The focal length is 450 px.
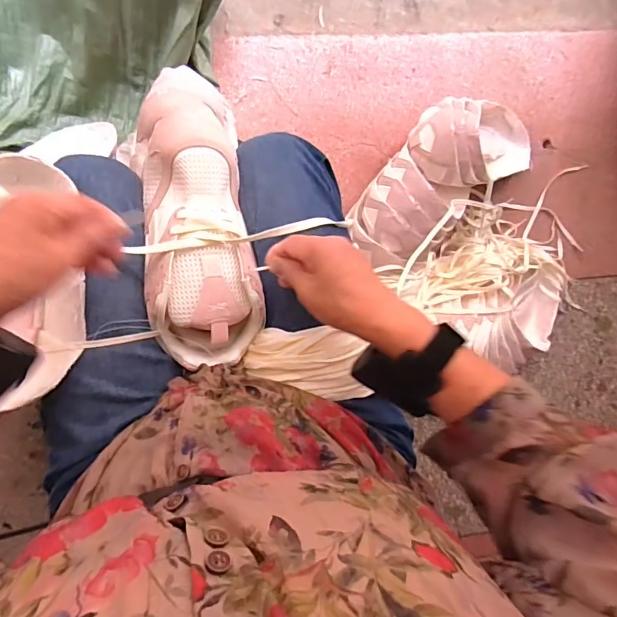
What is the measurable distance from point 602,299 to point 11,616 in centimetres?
112.3

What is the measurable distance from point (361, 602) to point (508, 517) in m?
0.15

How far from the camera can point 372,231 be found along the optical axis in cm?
78.3

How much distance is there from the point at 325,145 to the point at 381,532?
777 mm

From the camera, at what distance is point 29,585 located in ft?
0.65

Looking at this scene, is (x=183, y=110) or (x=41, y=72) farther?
(x=41, y=72)

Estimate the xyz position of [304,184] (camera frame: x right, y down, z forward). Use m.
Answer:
(-0.004, -0.124, 0.450)

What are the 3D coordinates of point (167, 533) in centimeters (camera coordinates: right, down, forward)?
(-6.7, 10.8, 21.5)

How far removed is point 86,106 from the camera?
0.79m

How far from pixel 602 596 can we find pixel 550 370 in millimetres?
846

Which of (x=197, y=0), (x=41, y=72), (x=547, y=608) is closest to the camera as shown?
(x=547, y=608)

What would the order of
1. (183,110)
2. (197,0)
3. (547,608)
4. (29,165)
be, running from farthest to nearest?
(197,0) → (183,110) → (29,165) → (547,608)

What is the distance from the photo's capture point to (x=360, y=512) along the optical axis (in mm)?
233

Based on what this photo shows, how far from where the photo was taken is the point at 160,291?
39.4 cm

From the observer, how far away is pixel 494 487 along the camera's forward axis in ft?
0.99

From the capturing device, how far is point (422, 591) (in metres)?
0.19

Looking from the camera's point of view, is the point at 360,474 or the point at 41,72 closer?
the point at 360,474

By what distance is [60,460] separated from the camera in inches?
16.06

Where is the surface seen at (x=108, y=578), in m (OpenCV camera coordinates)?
(-0.087, 0.118, 0.197)

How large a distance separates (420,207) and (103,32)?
22.49 inches

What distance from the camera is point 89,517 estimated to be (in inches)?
9.38

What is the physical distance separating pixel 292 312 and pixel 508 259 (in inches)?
23.42

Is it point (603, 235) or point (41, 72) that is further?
point (603, 235)
